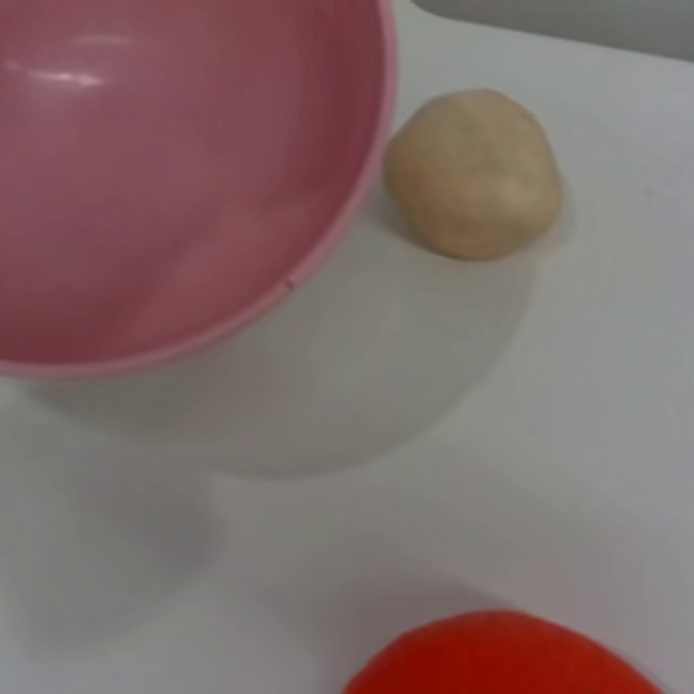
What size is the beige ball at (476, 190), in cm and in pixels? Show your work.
True size ≈ 5.8 cm
Endpoints: (441, 96), (502, 257)
Size in pixels = √((502 - 441)² + (257 - 96)²) = 172 px
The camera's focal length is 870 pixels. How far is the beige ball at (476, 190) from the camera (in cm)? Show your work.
Distance from the camera = focal length · true size / size in pixels = 870 · 5.8 / 172 = 29.3 cm
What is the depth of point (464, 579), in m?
0.255
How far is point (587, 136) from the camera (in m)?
0.339
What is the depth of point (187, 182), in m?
0.302
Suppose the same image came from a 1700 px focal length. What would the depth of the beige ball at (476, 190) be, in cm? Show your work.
Distance from the camera = focal length · true size / size in pixels = 1700 · 5.8 / 172 = 57.3 cm
